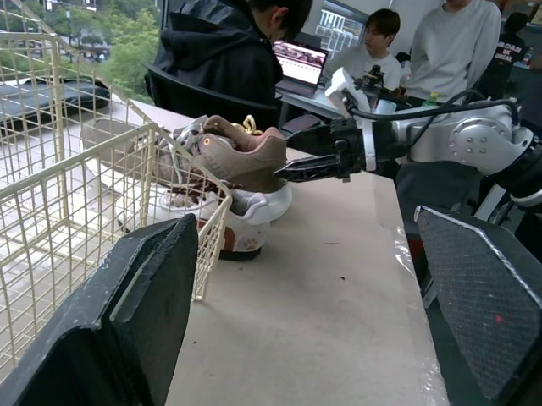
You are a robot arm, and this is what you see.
[INFO] the point at [280, 156] depth: 386 millimetres
[INFO] distance camera to the point at [481, 152]: 332 millimetres
[INFO] depth at the point at [274, 22]: 929 millimetres
[INFO] the point at [190, 175] camera distance: 343 millimetres
[INFO] the point at [500, 258] or the point at [517, 202] farther away: The point at [517, 202]
[INFO] camera depth of the point at [333, 167]: 361 millimetres
[INFO] the point at [333, 167] → the point at [274, 22] length: 737 millimetres
